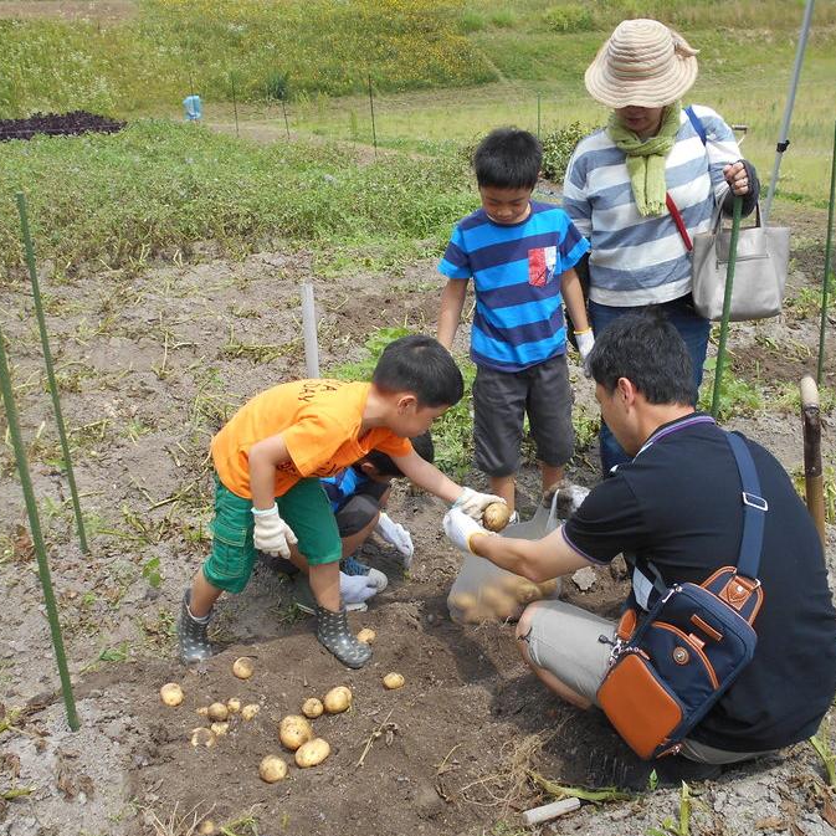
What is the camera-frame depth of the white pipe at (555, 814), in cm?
227.5
